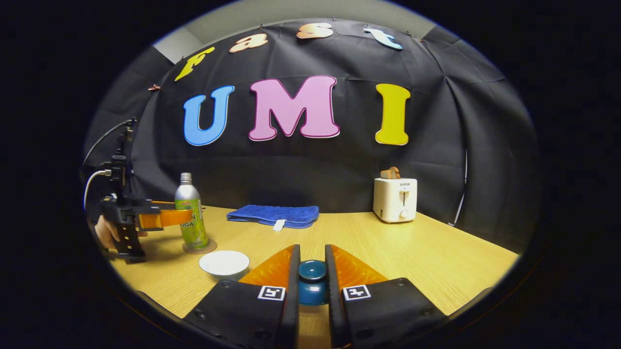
1. Depth estimate for point x=290, y=224, please. Use cm. Number only.
50.9
2. What distance separates the dark blue teacup lid at x=312, y=278 from the camera? Use cm. Number only.
9.0
3. how far away is point x=204, y=265 from the camera in this shot
Use cm. Number only.
15.3
